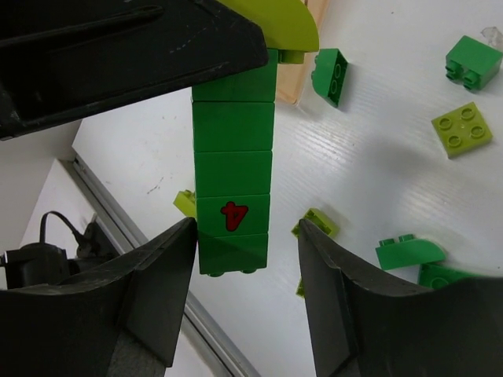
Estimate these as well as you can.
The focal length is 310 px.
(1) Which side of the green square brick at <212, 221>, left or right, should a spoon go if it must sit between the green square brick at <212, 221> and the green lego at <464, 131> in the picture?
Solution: Right.
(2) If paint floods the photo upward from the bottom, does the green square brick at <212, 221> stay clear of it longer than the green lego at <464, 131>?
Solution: No.
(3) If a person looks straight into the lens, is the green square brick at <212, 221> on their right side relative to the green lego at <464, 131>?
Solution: Yes.
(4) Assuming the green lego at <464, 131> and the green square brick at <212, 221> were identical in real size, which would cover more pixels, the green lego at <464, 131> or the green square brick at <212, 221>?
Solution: The green square brick.
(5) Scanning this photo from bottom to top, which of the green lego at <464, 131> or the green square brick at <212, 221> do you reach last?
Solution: The green lego.
